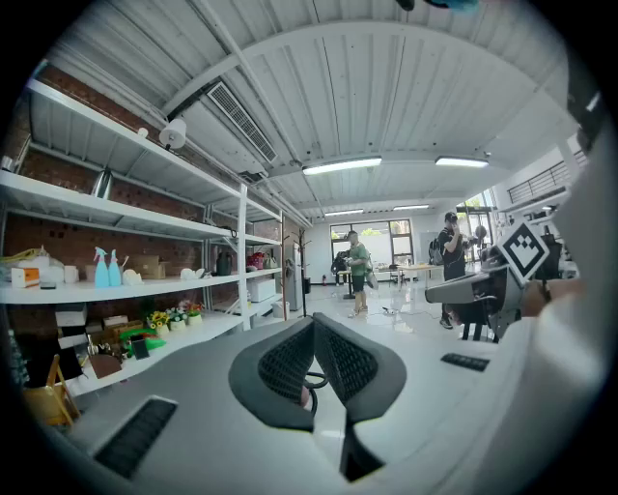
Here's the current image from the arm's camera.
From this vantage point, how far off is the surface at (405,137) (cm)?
That's 170.0 cm.

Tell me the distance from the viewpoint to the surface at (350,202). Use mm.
4086 mm.

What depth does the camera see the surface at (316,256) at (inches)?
Estimated at 222.5 in.

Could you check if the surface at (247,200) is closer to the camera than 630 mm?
no

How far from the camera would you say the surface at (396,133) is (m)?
The surface at (396,133) sits about 1.653 m away.

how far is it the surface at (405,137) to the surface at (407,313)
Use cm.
Around 303.7 cm.

